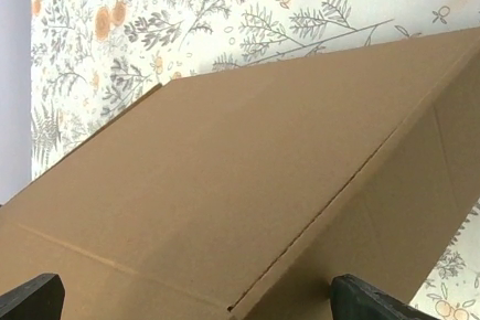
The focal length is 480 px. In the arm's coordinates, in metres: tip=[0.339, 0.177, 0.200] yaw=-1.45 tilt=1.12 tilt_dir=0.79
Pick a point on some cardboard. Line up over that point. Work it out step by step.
Cardboard: at (289, 173)
Where the gripper would land: (198, 282)
Error right in the image ≈ -0.007 m (measured parallel to the ground, though from here the point appears right of the landing spot)
Error up in the image ≈ 0.035 m
Image right, in the arm's axes = (cos(yaw), sin(yaw)) = (cos(-1.45), sin(-1.45)) = (0.121, -0.993)
Image up, in the arm's axes = (-sin(yaw), cos(yaw)) = (0.993, 0.121)
Move = error right × image right + error up × image up = -0.007 × (0.121, -0.993) + 0.035 × (0.993, 0.121) = (0.034, 0.011) m
Target = tip + move = (0.339, 0.177) + (0.034, 0.011) = (0.373, 0.188) m
Distance to move = √(0.034² + 0.011²) = 0.036 m
Lined up before the move (within 0.02 m)? 0.036 ≥ 0.02, so no
